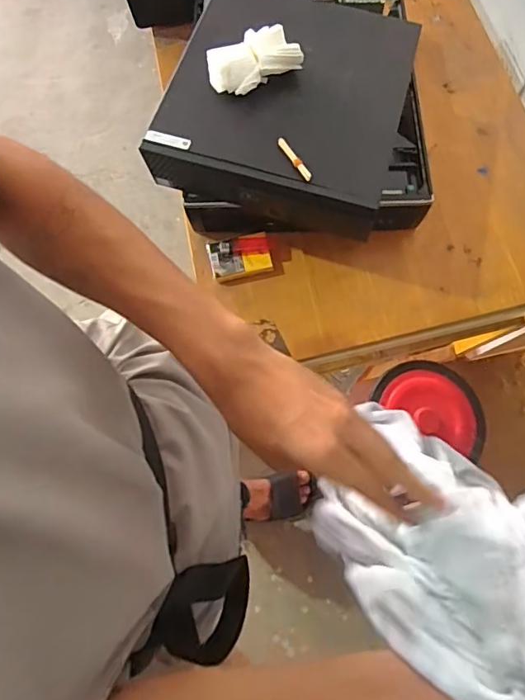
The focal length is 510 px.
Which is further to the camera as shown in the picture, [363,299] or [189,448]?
[363,299]

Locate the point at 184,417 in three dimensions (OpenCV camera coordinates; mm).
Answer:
(-67, 48, 501)

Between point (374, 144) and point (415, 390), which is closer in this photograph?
point (374, 144)

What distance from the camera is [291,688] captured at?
0.388 metres

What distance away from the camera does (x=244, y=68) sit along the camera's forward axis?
20.92 inches

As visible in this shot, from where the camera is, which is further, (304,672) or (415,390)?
(415,390)

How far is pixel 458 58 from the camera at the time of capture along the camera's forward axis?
0.769m

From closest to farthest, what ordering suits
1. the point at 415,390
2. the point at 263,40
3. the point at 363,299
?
the point at 263,40 → the point at 363,299 → the point at 415,390

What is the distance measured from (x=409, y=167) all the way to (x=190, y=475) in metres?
0.476

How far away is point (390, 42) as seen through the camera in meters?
0.570

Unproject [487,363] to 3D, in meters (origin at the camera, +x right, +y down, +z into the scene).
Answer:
(0.664, 0.009, 1.494)

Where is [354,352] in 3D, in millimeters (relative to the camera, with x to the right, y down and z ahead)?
(134, -13, 727)

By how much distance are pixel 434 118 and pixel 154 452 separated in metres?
0.662

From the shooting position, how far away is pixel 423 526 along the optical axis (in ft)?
1.265

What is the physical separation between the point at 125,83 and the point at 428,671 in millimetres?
1795

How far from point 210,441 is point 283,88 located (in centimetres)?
40.9

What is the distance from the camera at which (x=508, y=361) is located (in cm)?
146.9

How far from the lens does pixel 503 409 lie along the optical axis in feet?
4.818

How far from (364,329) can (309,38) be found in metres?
0.398

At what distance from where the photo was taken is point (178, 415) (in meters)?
0.497

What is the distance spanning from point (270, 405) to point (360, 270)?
1.398 feet

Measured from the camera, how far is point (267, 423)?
0.358 meters

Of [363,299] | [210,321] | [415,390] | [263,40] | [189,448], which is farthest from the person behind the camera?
[415,390]
